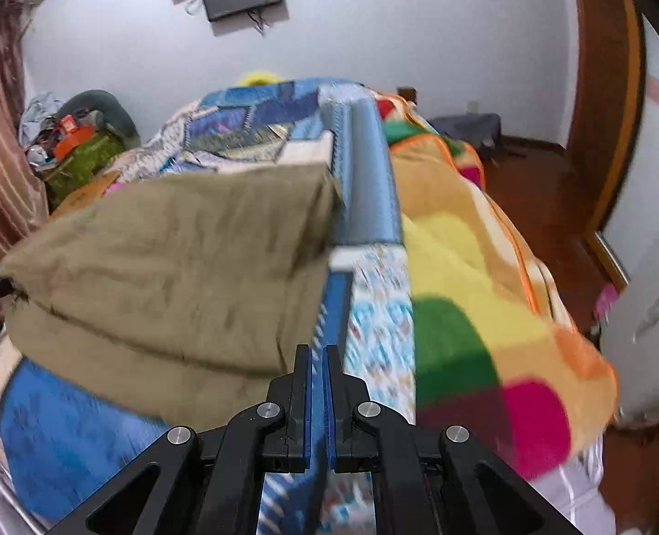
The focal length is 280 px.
What's the range from the camera to the spot at pixel (489, 256)?
25.2 cm

Which object, the colourful fleece blanket at (496, 293) or the spot at pixel (441, 212), has more distance to the camera?
the spot at pixel (441, 212)

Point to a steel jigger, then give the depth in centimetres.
This photo doesn't show any steel jigger.

